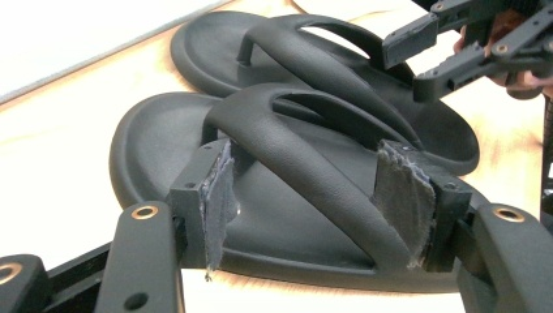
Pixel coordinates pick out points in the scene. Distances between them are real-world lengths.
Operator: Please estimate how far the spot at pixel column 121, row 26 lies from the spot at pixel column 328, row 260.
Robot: Straight line: 23.8 centimetres.
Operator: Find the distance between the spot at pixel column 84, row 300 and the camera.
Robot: Approximately 6.0 centimetres.
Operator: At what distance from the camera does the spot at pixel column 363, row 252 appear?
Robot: The spot at pixel column 363, row 252 sits about 16.7 centimetres away.
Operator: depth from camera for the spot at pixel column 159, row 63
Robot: About 22.8 centimetres from the camera.
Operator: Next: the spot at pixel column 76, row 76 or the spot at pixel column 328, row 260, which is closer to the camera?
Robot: the spot at pixel column 328, row 260
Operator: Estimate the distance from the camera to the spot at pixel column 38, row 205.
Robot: 15.2 centimetres from the camera.
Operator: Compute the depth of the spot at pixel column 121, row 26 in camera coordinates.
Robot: The camera is 23.0 centimetres from the spot at pixel column 121, row 26.
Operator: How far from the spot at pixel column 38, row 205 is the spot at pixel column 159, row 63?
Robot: approx 13.2 centimetres
